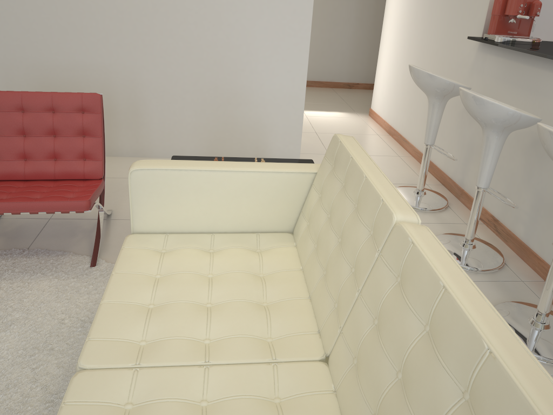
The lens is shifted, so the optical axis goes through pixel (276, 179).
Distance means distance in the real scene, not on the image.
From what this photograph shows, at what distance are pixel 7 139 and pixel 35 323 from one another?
1150 mm

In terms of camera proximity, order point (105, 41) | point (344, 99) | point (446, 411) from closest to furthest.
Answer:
1. point (446, 411)
2. point (105, 41)
3. point (344, 99)

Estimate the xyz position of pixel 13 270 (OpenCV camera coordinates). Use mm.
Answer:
(-1363, 476, 2480)

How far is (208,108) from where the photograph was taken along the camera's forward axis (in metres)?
4.06

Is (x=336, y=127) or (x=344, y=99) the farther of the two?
(x=344, y=99)

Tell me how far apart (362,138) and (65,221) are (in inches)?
125

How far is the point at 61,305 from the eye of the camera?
225 cm

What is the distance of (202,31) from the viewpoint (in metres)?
3.82

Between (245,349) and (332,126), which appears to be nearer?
(245,349)

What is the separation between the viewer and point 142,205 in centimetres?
203

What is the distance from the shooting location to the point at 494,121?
2.51 meters

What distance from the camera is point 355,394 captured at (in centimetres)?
121

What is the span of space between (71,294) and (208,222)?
0.84 m

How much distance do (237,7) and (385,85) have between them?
2.37 metres

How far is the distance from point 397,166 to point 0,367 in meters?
3.43

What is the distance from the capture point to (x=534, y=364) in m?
0.80

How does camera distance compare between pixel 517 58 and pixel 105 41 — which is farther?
pixel 105 41

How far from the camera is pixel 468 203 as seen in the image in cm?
360

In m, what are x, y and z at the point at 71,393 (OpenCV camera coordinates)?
(-0.54, 0.57, 1.27)

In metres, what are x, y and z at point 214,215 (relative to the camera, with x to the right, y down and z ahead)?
(-0.27, 0.16, 2.08)

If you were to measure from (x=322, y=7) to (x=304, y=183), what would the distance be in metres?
5.71

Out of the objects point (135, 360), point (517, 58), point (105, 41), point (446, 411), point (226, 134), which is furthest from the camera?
point (226, 134)

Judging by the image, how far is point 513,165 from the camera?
308 cm
